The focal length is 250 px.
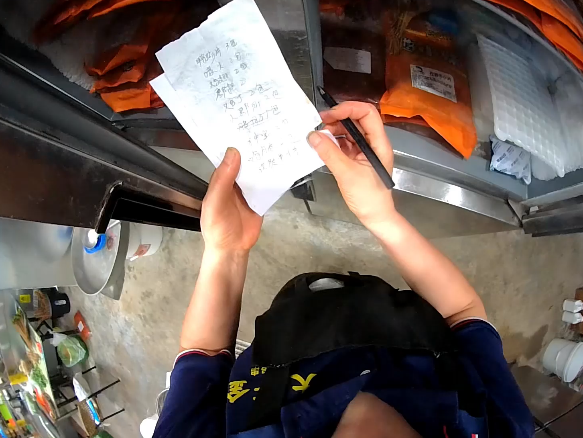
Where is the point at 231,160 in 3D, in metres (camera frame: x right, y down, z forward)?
(-0.051, -0.050, 0.202)

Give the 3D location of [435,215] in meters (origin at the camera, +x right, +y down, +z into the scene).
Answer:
(0.827, -0.026, 1.250)

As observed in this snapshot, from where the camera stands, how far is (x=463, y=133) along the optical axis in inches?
14.49

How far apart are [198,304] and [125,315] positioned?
188.2 cm

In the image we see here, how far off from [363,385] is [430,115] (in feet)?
1.434

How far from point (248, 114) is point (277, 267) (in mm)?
1234

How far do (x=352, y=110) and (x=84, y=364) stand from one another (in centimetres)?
297.9

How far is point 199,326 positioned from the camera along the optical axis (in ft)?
0.910

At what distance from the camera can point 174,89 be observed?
19.1 centimetres

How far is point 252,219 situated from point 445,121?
0.392 metres

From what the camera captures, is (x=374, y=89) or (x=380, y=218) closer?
(x=380, y=218)

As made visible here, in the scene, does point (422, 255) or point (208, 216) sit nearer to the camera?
point (208, 216)

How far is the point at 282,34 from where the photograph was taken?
0.664ft

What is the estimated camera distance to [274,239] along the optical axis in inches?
54.97

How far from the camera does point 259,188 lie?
255 mm

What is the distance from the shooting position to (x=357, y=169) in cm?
22.0

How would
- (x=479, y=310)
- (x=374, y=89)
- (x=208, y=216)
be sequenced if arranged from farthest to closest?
(x=374, y=89)
(x=479, y=310)
(x=208, y=216)

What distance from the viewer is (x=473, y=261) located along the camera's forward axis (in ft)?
4.026

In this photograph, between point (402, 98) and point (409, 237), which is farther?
point (402, 98)

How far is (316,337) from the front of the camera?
224 millimetres

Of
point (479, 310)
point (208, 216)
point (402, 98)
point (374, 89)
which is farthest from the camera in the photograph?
point (374, 89)

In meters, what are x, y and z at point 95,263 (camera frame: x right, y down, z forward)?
(-1.135, 0.248, 1.080)

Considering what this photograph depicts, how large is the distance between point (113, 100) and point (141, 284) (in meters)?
1.442
